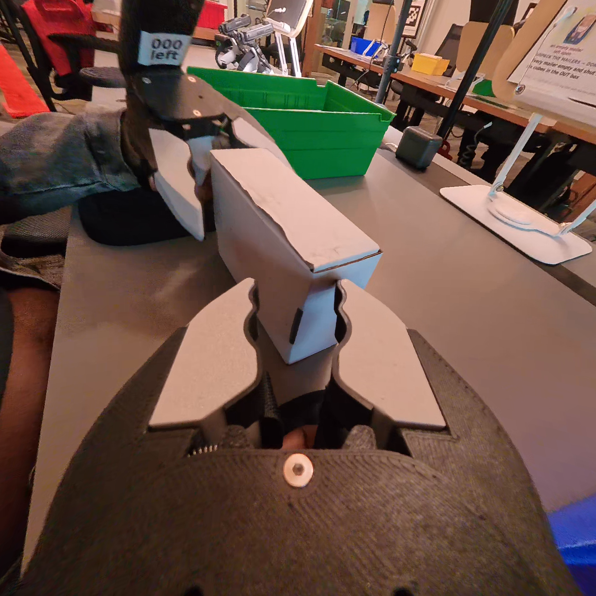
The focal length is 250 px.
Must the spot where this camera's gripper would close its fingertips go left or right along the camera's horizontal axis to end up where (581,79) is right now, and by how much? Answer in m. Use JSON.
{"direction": "right", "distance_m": 0.370}

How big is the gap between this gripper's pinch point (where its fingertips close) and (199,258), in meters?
0.168

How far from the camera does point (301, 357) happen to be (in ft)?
0.657

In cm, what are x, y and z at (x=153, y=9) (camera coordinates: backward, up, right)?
(-16.3, 18.8, -9.4)

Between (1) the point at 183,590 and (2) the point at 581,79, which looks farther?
(2) the point at 581,79

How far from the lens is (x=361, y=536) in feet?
0.137

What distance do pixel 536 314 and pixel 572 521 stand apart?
0.228 meters

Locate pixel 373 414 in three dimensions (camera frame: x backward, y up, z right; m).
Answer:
(-0.065, -0.030, 0.020)

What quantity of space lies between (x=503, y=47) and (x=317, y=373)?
7.058ft

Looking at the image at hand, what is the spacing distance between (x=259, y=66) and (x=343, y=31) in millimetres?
6129

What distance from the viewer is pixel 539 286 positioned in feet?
1.082

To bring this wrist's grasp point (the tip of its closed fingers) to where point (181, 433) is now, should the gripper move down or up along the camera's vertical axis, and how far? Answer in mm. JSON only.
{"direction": "down", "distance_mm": 41}

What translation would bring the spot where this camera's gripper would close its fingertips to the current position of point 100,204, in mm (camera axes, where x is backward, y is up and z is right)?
(-130, 95, -216)

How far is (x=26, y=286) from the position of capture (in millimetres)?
239

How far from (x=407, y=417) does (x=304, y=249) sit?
94 millimetres

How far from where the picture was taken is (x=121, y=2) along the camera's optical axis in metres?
0.170

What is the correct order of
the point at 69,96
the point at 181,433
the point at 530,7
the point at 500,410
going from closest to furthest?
the point at 181,433, the point at 500,410, the point at 69,96, the point at 530,7

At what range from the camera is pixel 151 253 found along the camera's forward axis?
10.35 inches

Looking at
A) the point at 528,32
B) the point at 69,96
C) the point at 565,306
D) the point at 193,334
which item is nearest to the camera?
the point at 193,334

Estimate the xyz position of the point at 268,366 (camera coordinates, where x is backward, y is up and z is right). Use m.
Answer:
(-0.202, -0.055, -0.024)

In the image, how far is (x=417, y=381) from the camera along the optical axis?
73 millimetres

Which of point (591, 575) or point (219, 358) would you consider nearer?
point (219, 358)

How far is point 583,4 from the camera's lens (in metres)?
0.323

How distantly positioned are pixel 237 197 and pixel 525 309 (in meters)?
0.343

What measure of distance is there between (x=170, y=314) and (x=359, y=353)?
0.190m

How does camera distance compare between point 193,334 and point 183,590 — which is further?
point 193,334

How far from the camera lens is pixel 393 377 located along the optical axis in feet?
0.244
